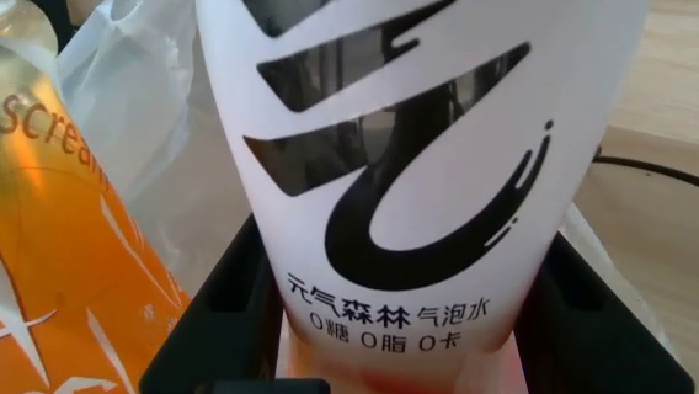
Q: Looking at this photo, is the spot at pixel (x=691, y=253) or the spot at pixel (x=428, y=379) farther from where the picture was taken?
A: The spot at pixel (x=691, y=253).
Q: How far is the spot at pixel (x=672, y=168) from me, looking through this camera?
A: 9.9 inches.
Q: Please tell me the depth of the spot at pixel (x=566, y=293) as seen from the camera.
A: 3.3 inches.
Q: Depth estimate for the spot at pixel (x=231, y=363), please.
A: 2.7 inches.
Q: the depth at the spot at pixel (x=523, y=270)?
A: 2.9 inches.
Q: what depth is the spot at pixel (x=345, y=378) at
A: 3.5 inches.
